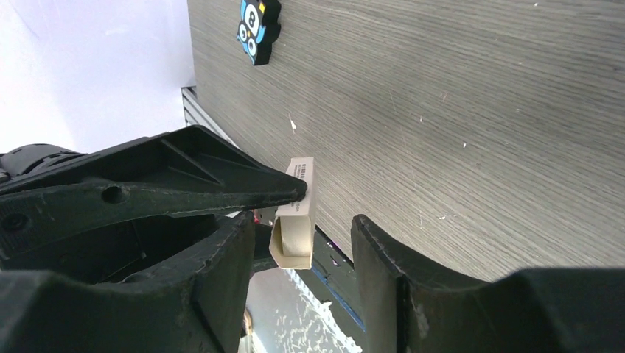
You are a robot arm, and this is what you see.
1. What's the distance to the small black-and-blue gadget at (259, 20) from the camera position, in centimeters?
31.3 centimeters
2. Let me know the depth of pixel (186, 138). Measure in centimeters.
17.4 centimeters
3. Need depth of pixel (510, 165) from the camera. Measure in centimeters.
17.7 centimeters
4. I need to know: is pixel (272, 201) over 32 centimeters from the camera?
no
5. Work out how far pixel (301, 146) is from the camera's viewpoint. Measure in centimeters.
35.2 centimeters
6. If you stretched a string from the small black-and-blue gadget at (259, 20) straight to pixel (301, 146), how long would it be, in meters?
0.133 meters
